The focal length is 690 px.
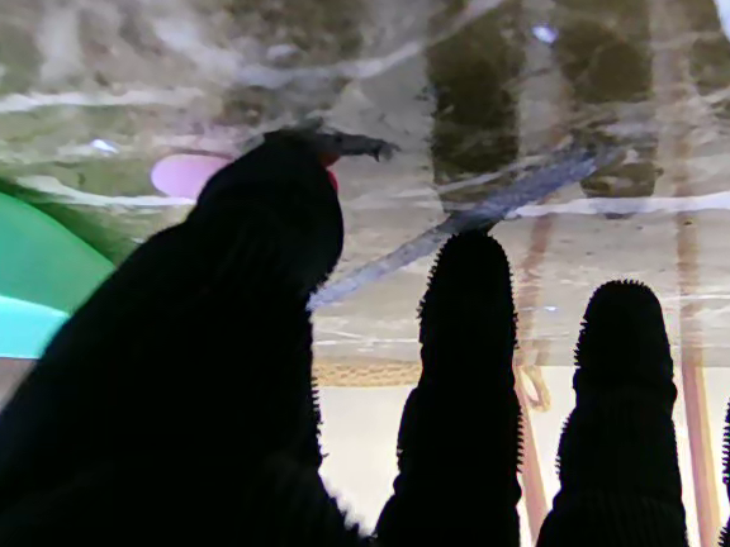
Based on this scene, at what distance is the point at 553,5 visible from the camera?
0.08 metres

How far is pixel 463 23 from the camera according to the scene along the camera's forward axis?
80mm

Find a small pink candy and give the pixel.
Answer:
[188,172]

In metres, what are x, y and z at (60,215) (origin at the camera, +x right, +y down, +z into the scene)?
(-0.069, -0.014, 0.162)

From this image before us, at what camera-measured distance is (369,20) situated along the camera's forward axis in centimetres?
8.1

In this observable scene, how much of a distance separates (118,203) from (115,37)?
0.220 ft

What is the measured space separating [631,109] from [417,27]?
0.04 metres

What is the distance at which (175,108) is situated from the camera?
106 mm

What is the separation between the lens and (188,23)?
8.4 centimetres

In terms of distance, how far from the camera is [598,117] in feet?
0.33

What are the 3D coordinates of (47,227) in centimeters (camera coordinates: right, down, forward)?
(-6.7, -1.0, 15.1)

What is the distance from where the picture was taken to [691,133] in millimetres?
103

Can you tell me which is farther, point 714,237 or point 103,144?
point 714,237

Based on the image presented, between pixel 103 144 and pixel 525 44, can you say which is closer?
pixel 525 44

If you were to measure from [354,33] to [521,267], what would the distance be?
0.362ft

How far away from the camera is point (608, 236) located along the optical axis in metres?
0.15
